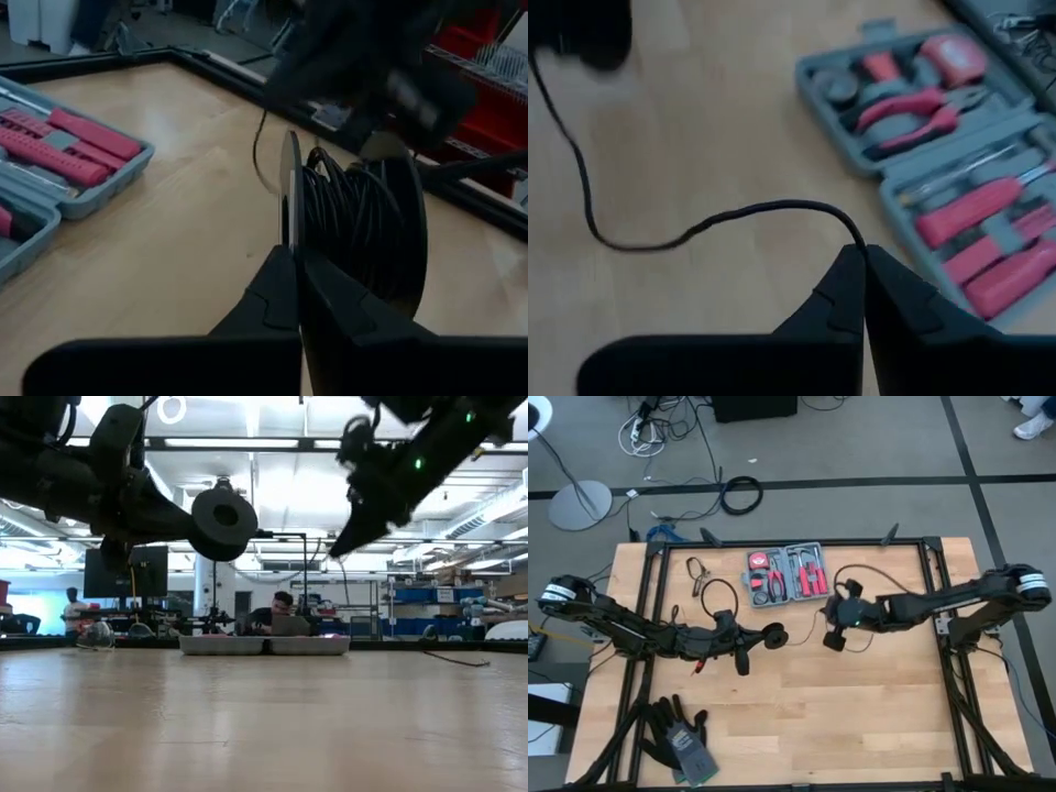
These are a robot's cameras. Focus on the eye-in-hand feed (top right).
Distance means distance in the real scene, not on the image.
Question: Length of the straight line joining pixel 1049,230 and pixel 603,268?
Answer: 12.2 inches

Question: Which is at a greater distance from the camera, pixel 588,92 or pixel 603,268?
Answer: Pixel 588,92

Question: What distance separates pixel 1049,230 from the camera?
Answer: 10.0 inches

